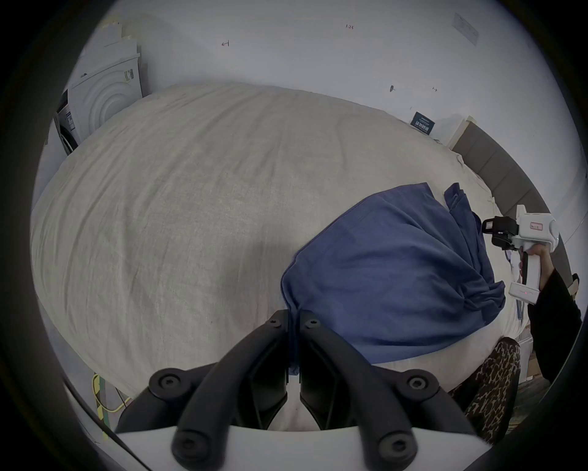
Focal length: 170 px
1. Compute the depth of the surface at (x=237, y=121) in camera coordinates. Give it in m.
0.340 m
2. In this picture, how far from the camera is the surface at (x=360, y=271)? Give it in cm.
18.6 cm
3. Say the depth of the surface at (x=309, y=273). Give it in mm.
177 mm
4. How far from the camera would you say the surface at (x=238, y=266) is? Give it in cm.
17.6 cm
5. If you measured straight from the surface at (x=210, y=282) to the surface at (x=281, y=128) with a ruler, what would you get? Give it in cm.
34.8 cm
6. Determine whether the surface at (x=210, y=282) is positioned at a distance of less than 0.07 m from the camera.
No
